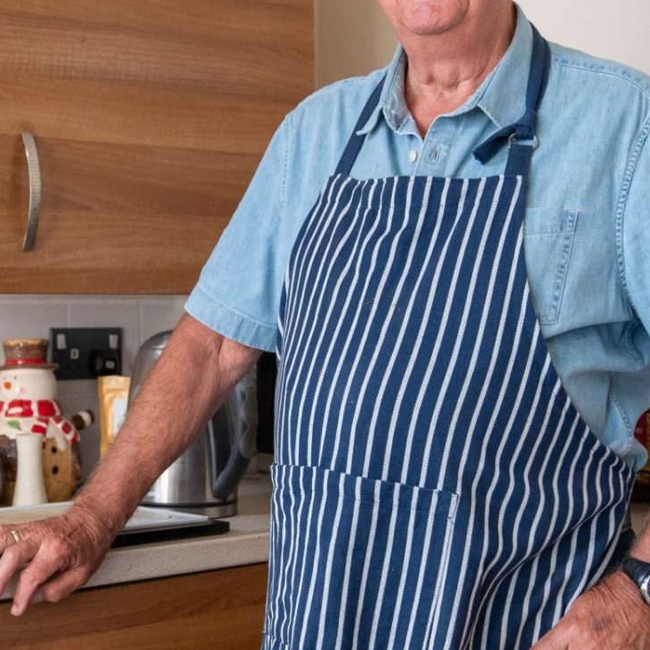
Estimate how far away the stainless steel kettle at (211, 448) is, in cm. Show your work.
Endpoints: (168, 331), (168, 507)
Real span ≈ 24.5 cm
Apparent span = 507 - 331 = 176 px
Focal length ≈ 1490 px
Depth = focal length · real span / apparent span = 1490 · 24.5 / 176 = 207.4 cm
